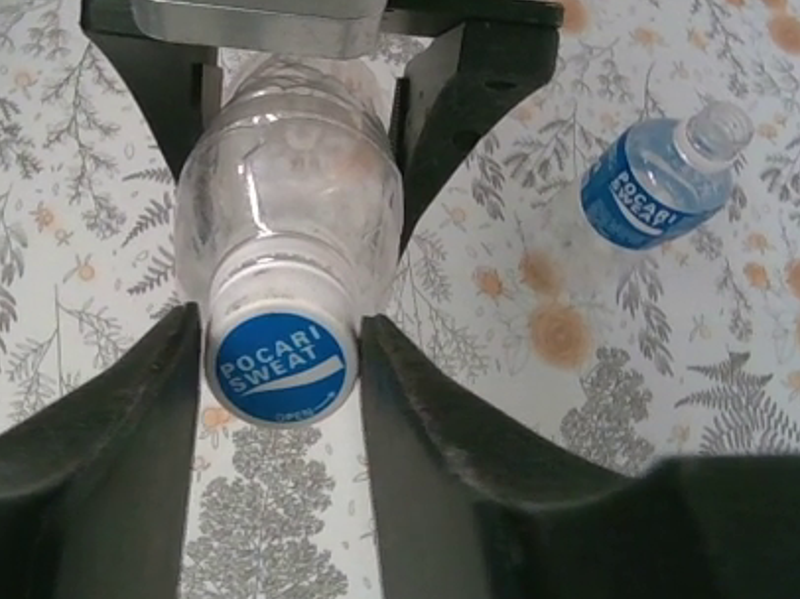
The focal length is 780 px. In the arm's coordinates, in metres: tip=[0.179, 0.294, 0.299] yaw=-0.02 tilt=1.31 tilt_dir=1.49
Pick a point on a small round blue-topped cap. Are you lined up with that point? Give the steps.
Small round blue-topped cap: at (284, 361)
Going straight down, the gripper lands at: (278, 331)
Offset right in the picture ≈ 0.001 m
Offset up in the picture ≈ -0.007 m
Picture right, in the arm's axes = (cos(yaw), sin(yaw)) = (cos(-0.02), sin(-0.02)) = (1.000, -0.020)
Picture up, in the arm's axes = (-sin(yaw), cos(yaw)) = (0.020, 1.000)
Move = offset right * picture right + offset up * picture up = 0.001 * (1.000, -0.020) + (-0.007) * (0.020, 1.000) = (0.001, -0.007) m
New position = tip + move = (0.179, 0.294) + (0.001, -0.007) = (0.180, 0.287) m
Distance to move = sqrt(0.001^2 + (-0.007)^2) = 0.007 m
Lined up (within 0.02 m)? 0.007 < 0.02, so yes
